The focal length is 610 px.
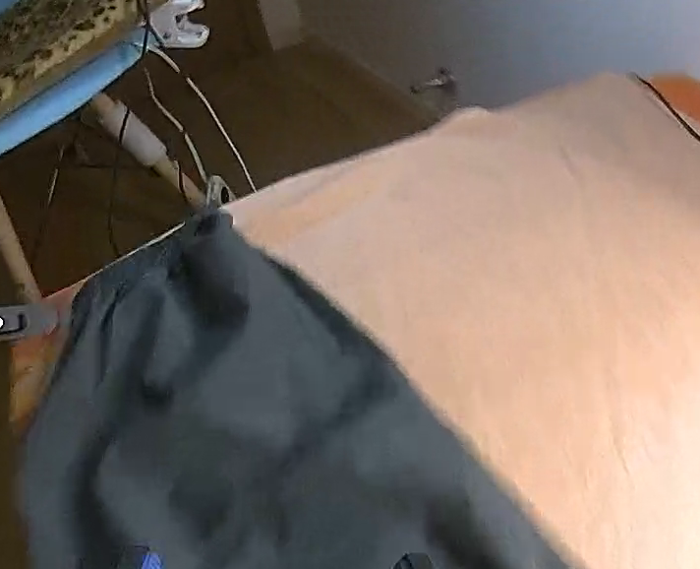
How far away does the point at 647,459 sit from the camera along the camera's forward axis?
234 millimetres

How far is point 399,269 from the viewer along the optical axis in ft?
1.123

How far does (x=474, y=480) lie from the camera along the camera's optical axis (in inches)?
9.26

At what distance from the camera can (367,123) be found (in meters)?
1.204

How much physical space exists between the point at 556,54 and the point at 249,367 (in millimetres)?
667

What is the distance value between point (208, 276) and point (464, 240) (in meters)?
0.149

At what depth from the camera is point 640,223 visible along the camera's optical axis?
1.138ft

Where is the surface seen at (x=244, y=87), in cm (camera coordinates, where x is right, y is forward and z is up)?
(-23.9, 140.0, 48.2)

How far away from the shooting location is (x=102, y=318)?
33.5cm

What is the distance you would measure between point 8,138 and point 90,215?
0.614m

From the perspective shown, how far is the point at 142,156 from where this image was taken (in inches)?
31.25

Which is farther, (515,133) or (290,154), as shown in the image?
(290,154)

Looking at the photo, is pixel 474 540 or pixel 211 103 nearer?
pixel 474 540

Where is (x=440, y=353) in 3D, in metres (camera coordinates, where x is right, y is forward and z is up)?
(0.044, 0.292, -0.033)

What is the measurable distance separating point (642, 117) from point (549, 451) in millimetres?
328

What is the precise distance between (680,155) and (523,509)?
31.6 cm

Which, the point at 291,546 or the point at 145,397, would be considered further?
the point at 145,397

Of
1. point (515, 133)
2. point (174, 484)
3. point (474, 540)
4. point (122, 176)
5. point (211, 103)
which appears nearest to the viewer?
point (474, 540)

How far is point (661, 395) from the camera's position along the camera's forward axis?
0.257m

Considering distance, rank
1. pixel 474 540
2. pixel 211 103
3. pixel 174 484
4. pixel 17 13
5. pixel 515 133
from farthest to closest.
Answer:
pixel 211 103, pixel 17 13, pixel 515 133, pixel 174 484, pixel 474 540

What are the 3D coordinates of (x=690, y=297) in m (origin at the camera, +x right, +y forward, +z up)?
(0.188, 0.297, 0.001)

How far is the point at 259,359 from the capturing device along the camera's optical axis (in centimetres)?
30.2

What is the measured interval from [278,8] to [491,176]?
1.275 metres
